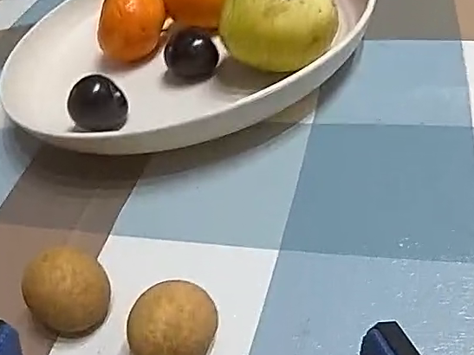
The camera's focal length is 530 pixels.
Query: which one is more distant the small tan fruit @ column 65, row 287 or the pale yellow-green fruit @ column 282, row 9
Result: the pale yellow-green fruit
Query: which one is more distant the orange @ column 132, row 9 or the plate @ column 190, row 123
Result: the orange
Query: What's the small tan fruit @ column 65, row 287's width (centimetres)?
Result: 2.9 centimetres
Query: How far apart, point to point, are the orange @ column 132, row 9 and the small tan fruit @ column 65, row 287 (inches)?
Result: 6.1 inches
